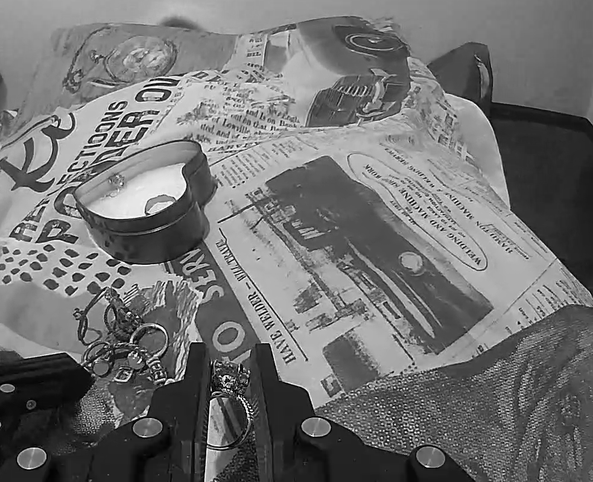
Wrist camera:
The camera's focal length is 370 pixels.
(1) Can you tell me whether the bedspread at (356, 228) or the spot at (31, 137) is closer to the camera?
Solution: the bedspread at (356, 228)
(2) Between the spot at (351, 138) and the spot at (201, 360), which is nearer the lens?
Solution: the spot at (201, 360)
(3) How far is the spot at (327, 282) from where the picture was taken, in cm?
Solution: about 18.8cm
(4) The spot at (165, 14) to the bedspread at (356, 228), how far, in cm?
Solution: about 140.9cm
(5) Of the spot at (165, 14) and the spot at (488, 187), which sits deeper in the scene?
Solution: the spot at (165, 14)
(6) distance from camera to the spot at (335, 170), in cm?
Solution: about 26.7cm
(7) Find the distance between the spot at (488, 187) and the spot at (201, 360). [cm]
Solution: about 25.6cm
